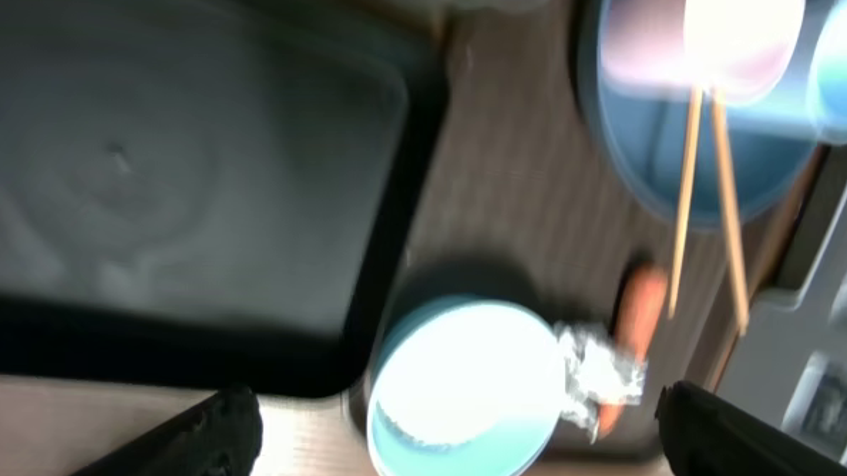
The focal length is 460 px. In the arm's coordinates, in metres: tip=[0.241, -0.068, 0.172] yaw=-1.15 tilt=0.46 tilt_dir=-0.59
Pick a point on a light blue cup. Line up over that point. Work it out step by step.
Light blue cup: at (463, 471)
Going straight down, the gripper lands at: (328, 240)
Gap right in the image ≈ 0.072 m
Gap up in the image ≈ -0.148 m
Image right, in the arm's axes = (cos(yaw), sin(yaw)) = (cos(-1.15), sin(-1.15)) = (0.408, -0.913)
Image up, in the arm's axes = (-sin(yaw), cos(yaw)) = (0.913, 0.408)
Move = gap right · image right + gap up · image up = 0.072 · (0.408, -0.913) + (-0.148) · (0.913, 0.408) = (-0.106, -0.126) m
Target = tip + move = (0.241, -0.068) + (-0.106, -0.126) = (0.135, -0.194) m
Distance to move = √((-0.106)² + (-0.126)²) = 0.165 m
Lined up before the move (within 0.02 m)? 0.165 ≥ 0.02, so no
